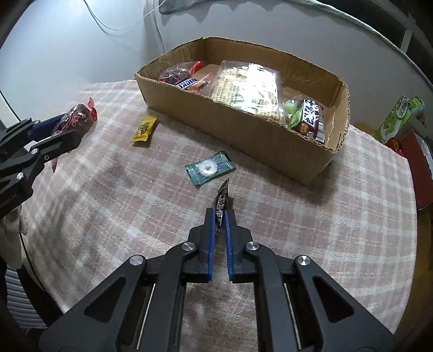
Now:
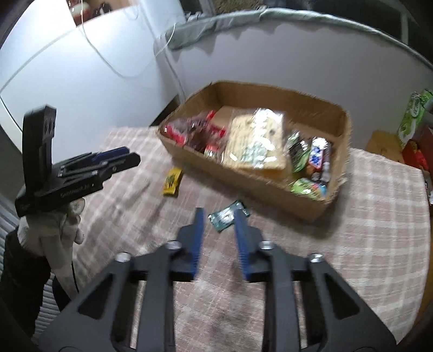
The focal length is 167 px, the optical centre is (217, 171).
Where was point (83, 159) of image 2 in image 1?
moved
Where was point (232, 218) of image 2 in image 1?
[213, 171]
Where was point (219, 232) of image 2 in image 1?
[197, 187]
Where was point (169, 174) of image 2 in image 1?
[142, 122]
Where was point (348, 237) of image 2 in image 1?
[343, 206]
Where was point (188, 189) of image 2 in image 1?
[163, 138]
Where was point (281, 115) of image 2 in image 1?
[274, 73]
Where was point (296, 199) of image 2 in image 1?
[298, 145]
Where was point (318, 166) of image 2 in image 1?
[313, 126]
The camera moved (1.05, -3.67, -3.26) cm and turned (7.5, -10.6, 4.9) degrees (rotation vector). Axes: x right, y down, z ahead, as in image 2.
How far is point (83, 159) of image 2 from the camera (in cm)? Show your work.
Match in image 1: it moved, so can't triangulate
Depth ≈ 17.8 cm
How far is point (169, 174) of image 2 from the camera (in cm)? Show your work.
Match in image 1: (142, 122)
Lens distortion: too large to triangulate
Depth ≈ 26.7 cm
